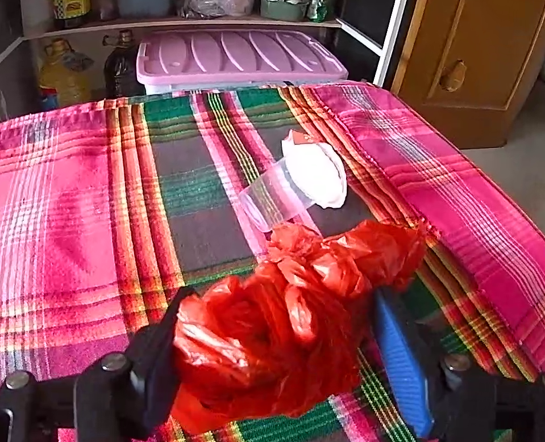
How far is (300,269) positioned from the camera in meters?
0.108

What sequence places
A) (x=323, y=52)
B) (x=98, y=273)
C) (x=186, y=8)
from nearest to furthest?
(x=98, y=273), (x=186, y=8), (x=323, y=52)

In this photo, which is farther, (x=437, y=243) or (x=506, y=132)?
(x=506, y=132)

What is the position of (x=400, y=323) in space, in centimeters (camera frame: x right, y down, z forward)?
(3.6, 2.9, 9.1)

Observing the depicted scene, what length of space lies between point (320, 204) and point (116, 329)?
127 mm

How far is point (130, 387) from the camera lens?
70 millimetres

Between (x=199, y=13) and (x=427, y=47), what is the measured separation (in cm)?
67.9

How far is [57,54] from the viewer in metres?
0.832

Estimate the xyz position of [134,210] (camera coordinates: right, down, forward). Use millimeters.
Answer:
(-76, -5, 183)

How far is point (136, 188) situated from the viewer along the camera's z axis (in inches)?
7.68

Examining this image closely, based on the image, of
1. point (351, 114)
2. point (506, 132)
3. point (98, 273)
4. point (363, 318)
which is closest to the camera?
point (363, 318)

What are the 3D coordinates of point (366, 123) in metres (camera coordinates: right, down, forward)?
(0.078, -0.080, 0.275)

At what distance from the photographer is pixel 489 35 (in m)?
0.893

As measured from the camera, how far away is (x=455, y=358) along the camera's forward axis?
73 millimetres

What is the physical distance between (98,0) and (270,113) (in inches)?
34.55

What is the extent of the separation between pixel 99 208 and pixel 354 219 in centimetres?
14.5

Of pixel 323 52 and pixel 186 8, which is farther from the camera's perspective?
pixel 323 52

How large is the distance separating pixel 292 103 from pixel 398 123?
3.86 inches

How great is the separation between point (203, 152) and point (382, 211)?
0.120 metres

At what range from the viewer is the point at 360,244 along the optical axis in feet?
0.394

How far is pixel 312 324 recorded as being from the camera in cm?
9.2

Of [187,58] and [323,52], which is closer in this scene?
[187,58]

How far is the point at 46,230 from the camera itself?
0.534ft
